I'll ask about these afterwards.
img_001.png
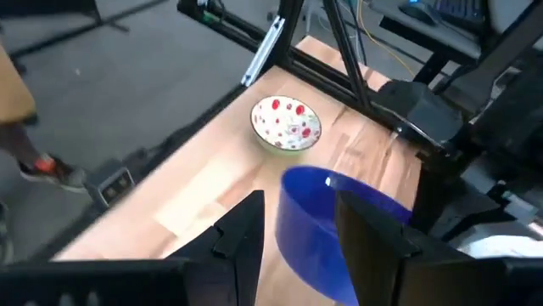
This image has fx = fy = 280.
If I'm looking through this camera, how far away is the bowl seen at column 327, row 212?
About 24.5 cm.
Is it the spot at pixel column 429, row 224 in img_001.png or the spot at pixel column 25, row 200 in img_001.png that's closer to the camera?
The spot at pixel column 429, row 224 in img_001.png.
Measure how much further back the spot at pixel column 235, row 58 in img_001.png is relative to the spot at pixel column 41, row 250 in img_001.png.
About 171.6 cm.
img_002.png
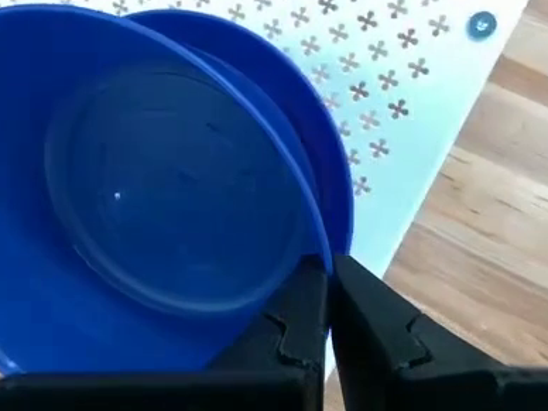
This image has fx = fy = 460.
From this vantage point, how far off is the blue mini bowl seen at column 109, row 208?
About 15.4 cm.
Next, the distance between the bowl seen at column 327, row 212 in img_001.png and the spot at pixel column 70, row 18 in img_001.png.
About 240.8 cm.
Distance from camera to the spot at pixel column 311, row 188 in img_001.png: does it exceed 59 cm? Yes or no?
No.
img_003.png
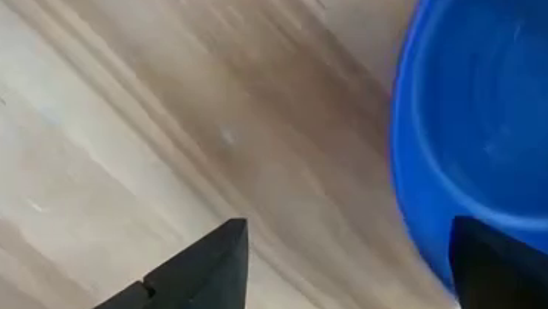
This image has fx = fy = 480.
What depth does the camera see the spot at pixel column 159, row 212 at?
About 15.1 cm.
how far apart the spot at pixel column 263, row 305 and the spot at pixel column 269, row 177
About 4.6 cm.
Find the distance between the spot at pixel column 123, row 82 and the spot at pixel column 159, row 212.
About 4.1 cm.
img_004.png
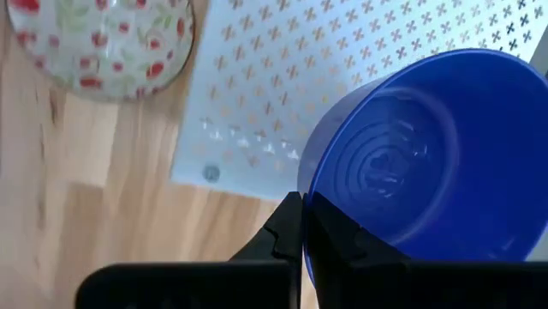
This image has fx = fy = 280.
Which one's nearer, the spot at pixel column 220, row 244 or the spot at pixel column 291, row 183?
The spot at pixel column 291, row 183.
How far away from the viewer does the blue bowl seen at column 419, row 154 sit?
About 14.8 cm.
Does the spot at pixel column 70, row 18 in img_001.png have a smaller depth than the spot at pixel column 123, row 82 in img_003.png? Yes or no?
No.
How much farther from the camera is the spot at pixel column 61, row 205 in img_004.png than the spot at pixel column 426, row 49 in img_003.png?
14.5 cm.
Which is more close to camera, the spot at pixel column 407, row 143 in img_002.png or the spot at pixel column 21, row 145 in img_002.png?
The spot at pixel column 21, row 145 in img_002.png.
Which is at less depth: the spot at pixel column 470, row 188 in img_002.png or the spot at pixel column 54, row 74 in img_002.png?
The spot at pixel column 54, row 74 in img_002.png.
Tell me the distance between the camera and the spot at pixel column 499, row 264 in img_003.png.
About 7.9 cm.
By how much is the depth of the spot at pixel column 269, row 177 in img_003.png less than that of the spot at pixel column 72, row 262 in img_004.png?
14.7 cm.
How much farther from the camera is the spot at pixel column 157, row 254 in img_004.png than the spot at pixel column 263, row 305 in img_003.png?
15.3 cm.
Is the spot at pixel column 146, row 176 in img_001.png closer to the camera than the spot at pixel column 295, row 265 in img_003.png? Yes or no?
No.
